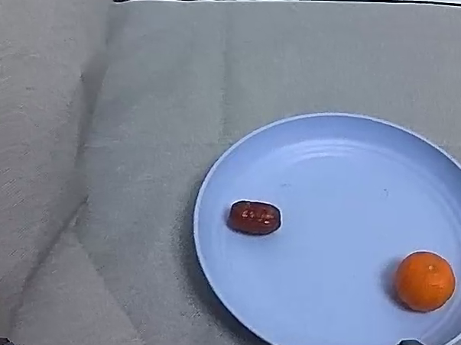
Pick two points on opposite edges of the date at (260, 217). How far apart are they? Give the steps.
Real size ≈ 3.3 cm
Edges: (228, 217), (280, 217)
Size in pixels = 280 - 228 = 52 px
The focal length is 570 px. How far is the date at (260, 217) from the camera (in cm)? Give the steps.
Distance from the camera = focal length · real size / size in pixels = 570 · 3.3 / 52 = 36.2 cm
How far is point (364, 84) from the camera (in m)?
0.46
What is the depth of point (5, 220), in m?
0.26
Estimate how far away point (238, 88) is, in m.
0.46
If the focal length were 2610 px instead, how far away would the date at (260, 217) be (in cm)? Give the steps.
Distance from the camera = focal length · real size / size in pixels = 2610 · 3.3 / 52 = 165.6 cm
